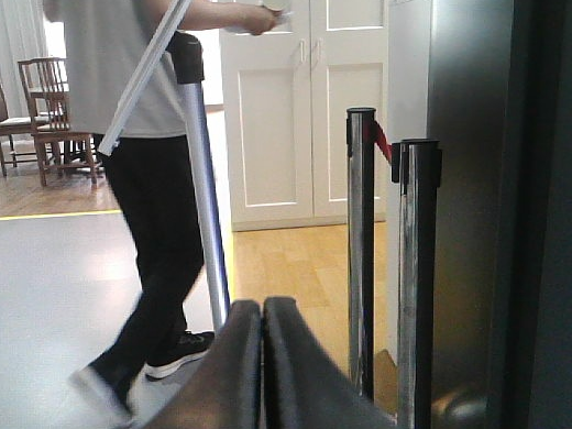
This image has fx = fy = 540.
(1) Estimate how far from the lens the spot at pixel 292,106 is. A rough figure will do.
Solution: 10 feet
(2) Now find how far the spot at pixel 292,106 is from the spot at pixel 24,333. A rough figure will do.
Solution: 6 feet
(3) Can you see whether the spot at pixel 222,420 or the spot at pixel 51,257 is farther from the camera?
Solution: The spot at pixel 51,257
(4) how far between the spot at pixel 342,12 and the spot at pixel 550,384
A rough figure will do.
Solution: 9 feet
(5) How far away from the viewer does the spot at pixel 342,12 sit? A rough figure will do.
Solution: 9 feet
